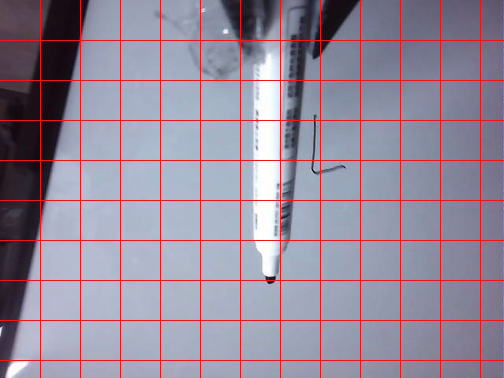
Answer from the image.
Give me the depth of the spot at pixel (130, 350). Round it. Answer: 40 centimeters.
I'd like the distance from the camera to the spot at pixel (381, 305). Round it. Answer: 48 centimeters.
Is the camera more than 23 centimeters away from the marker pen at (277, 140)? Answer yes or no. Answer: No.
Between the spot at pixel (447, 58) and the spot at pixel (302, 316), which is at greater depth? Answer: The spot at pixel (447, 58).
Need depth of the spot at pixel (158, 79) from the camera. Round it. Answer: 45 centimeters.
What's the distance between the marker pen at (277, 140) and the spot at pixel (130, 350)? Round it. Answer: 38 centimeters.
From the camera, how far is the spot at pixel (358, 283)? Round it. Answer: 48 centimeters.
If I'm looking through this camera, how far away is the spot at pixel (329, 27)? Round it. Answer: 9 centimeters.
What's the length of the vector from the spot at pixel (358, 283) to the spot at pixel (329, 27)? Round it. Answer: 44 centimeters.
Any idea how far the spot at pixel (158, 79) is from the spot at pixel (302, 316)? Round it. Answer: 35 centimeters.
